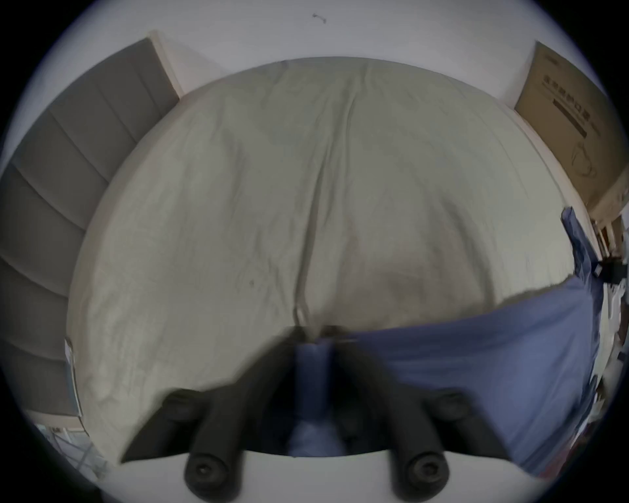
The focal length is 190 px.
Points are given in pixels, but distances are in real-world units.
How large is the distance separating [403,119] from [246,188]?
210 millimetres

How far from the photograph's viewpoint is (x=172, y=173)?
182 millimetres

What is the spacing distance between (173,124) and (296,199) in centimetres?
41.6

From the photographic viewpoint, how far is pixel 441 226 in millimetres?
121

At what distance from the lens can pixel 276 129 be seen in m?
0.18

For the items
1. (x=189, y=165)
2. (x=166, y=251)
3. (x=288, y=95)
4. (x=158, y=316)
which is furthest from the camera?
(x=288, y=95)

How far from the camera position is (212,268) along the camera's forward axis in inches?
4.90

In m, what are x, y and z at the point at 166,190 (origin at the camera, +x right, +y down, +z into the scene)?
(-0.178, -0.075, 0.170)

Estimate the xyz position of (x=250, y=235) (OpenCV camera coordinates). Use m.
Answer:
(-0.048, -0.012, 0.132)

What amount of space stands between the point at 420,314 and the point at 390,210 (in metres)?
0.08

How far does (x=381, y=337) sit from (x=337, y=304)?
0.03 metres

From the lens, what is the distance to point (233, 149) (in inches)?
7.01

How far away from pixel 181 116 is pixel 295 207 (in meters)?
0.44

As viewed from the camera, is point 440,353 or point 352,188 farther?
point 352,188

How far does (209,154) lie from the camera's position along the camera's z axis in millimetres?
182

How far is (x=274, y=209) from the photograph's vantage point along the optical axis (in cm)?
13.8

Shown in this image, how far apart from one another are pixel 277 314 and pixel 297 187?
9.8cm

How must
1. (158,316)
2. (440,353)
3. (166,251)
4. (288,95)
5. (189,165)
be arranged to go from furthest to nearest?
1. (288,95)
2. (189,165)
3. (166,251)
4. (158,316)
5. (440,353)

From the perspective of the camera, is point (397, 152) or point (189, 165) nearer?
point (397, 152)

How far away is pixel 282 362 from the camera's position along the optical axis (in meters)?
0.07

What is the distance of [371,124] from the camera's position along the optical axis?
0.18 m

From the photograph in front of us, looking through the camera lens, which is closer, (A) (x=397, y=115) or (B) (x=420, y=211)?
(B) (x=420, y=211)

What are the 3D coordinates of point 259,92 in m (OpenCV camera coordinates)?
(-0.104, -0.303, 0.256)
